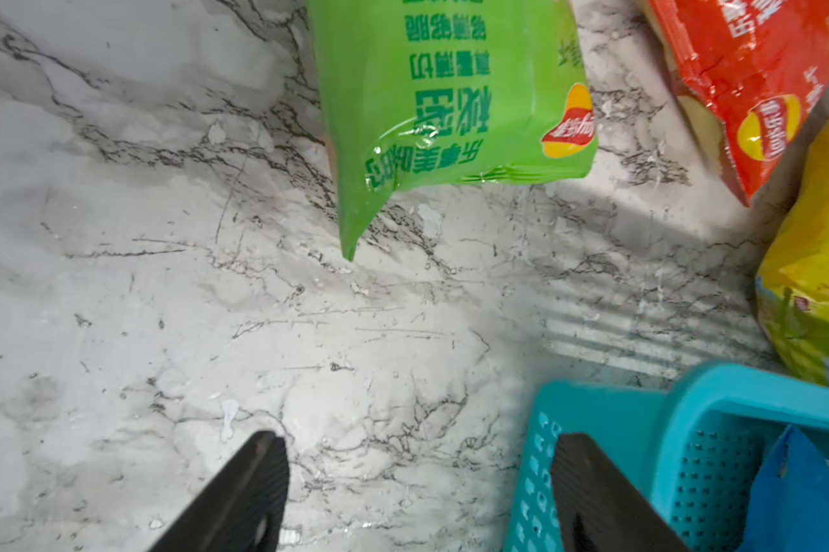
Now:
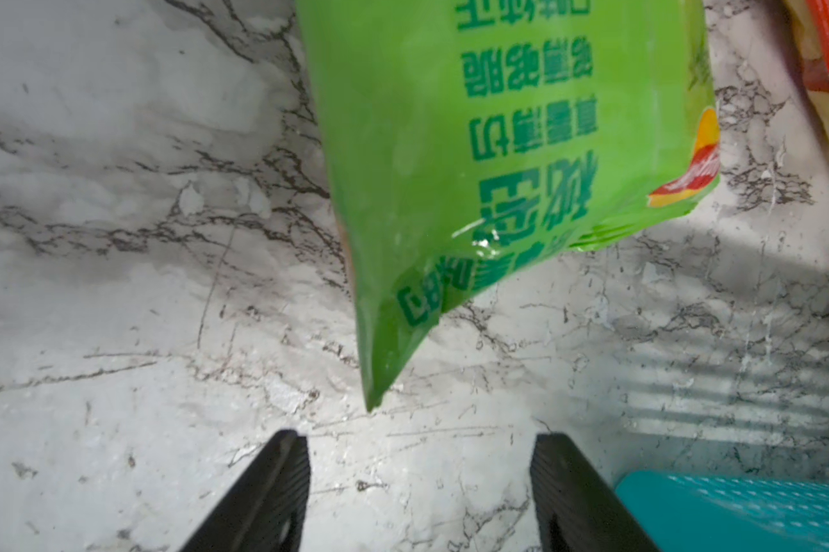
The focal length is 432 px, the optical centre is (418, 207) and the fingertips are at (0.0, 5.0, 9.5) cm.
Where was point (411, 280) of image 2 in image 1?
[373, 154]
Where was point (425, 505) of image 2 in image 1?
[384, 390]
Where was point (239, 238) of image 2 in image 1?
[249, 164]
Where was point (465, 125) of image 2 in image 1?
[407, 57]
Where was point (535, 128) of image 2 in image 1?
[449, 64]
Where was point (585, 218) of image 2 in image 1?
[487, 134]
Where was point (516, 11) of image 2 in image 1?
out of view
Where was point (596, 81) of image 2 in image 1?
[488, 43]
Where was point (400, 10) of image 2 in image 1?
out of view
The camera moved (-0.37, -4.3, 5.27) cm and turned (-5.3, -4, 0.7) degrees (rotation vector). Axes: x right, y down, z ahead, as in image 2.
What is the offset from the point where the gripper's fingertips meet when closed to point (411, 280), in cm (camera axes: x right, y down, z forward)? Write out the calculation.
Same point in image 1: (373, 154)
Lens distortion: small
Without the rotation = (373, 154) rotated by (5.3, 4, -0.7) degrees = (402, 114)
Parallax in y = 114 - 280 = -166 px
Pixels from centre = 114 - 207 = -93 px
Depth = (focal length * move down - pixels from centre * move ahead) / parallax = (432 * (-4.3) - (-93) * 5.27) / (-166) = (-1857.6 - (-490.11)) / (-166) = -1367.49 / (-166) = 8.2 cm
Right of the camera = (x - centre x) * depth / focal length = (411 - 418) * 8.2 / 432 = -0.1 cm
Down from the camera = (y - centre y) * depth / focal length = (280 - 207) * 8.2 / 432 = 1.4 cm
From the fingertips = (right, down, depth) - fingertips = (-0.1, 1.4, 8.2) - (0.0, 5.0, 9.5) = (-0.1, -3.6, -1.3) cm
Between the fingers? no
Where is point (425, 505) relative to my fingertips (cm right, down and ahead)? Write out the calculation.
Same point in image 1: (384, 390)
Lens distortion: small
Without the rotation = (384, 390) rotated by (5.3, 4, -0.7) degrees = (417, 344)
Parallax in y = 344 - 505 = -161 px
Pixels from centre = 344 - 207 = 137 px
Depth = (focal length * move down - pixels from centre * move ahead) / parallax = (432 * (-4.3) - 137 * 5.27) / (-161) = (-1857.6 - 721.99) / (-161) = -2579.59 / (-161) = 16.0 cm
Right of the camera: about 0.2 cm
Down from the camera: about 10.3 cm
From the fingertips = (right, down, depth) - fingertips = (0.2, 10.3, 16.0) - (0.0, 5.0, 9.5) = (0.2, 5.3, 6.5) cm
Between the fingers? no
